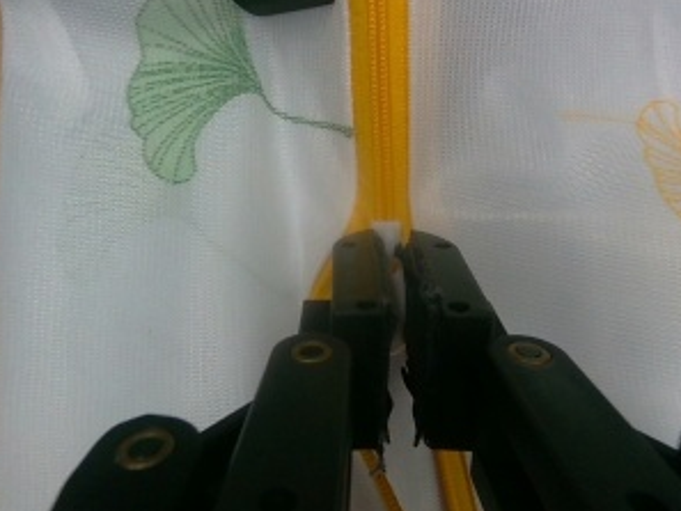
Query: The spot at (583, 228) is how far from the camera? Give it in cm.
Result: ~13.8 cm.
Query: Estimate depth: the spot at (51, 63). Give it in cm.
Result: ~13.0 cm.
Query: Range to the spot at (255, 44)? Give it in cm.
Result: ~13.2 cm.
Query: How far are the spot at (161, 356) and the spot at (255, 44) from each other? Give it in cm.
Result: ~8.4 cm.
